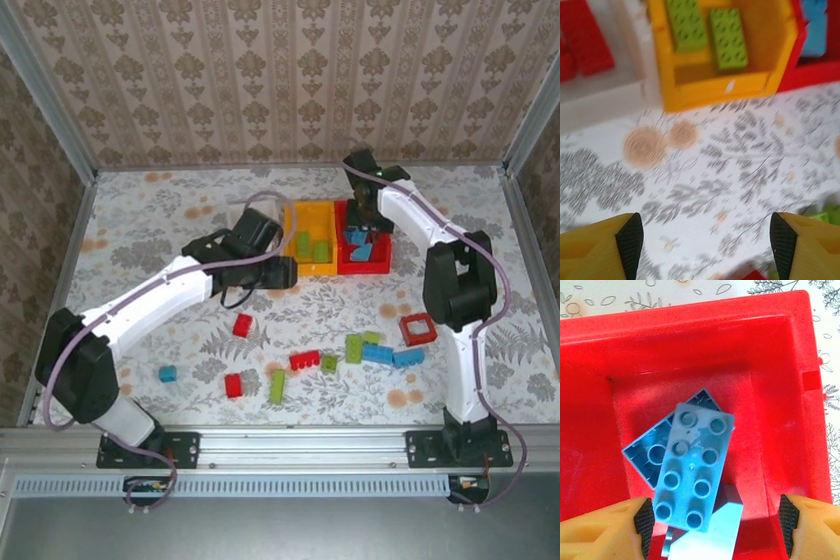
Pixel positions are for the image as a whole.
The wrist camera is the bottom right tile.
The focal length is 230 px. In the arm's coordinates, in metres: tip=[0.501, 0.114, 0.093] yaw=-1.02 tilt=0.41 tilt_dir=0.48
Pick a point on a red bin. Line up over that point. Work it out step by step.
Red bin: at (577, 425)
Where the gripper would land: (714, 489)
Offset right in the image ≈ -0.066 m
Offset up in the image ≈ 0.034 m
Image right, in the arm's axes = (cos(yaw), sin(yaw)) = (cos(-1.02), sin(-1.02)) = (0.523, -0.852)
Image up, in the arm's axes = (-sin(yaw), cos(yaw)) = (0.852, 0.523)
Move = offset right × image right + offset up × image up = -0.066 × (0.523, -0.852) + 0.034 × (0.852, 0.523) = (-0.006, 0.074) m
New position = tip + move = (0.501, 0.114) + (-0.006, 0.074) = (0.495, 0.188) m
Length of the move = √((-0.006)² + 0.074²) = 0.074 m
Lined up before the move (within 0.02 m)? 0.074 ≥ 0.02, so no
